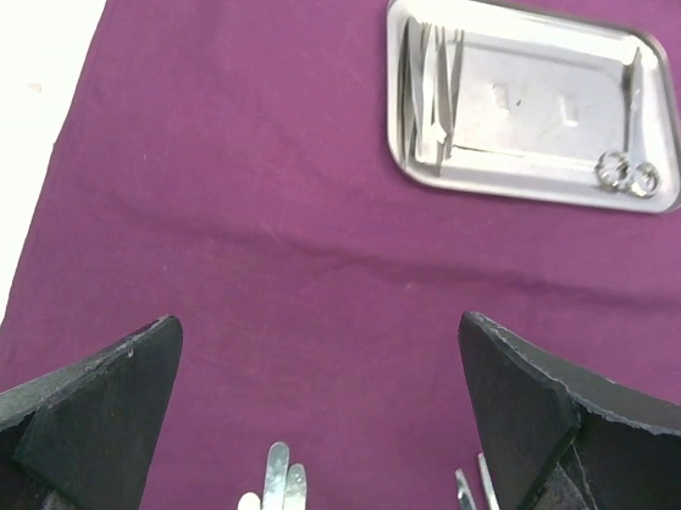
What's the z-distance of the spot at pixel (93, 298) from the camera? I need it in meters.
Maybe 0.26 m.
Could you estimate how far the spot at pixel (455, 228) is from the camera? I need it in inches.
It's 12 in away.
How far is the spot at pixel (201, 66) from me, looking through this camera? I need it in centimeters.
I'd say 31 cm.
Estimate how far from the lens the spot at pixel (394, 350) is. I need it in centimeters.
Roughly 29 cm from the viewpoint.
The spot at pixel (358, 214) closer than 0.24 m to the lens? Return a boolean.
false
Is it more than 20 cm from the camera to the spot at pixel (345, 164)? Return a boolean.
true
